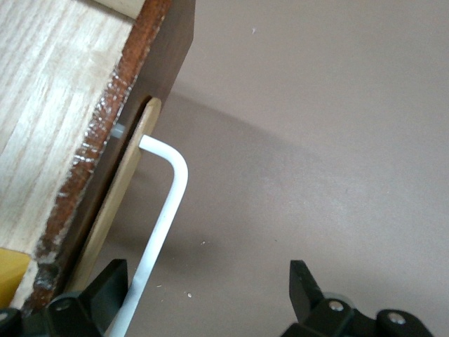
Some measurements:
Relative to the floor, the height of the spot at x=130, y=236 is 0 millimeters.
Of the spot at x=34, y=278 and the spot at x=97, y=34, the spot at x=97, y=34 is lower.
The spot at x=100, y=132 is 176 millimeters above the floor.
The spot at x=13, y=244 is 106 millimeters above the floor.
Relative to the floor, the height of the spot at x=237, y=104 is 0 millimeters.
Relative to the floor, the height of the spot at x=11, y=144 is 105 millimeters.
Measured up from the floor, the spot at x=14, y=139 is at 105 millimeters.
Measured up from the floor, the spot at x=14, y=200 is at 105 millimeters.
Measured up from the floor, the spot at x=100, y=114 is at 176 millimeters.
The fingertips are 117 millimeters off the floor.
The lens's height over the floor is 286 millimeters.
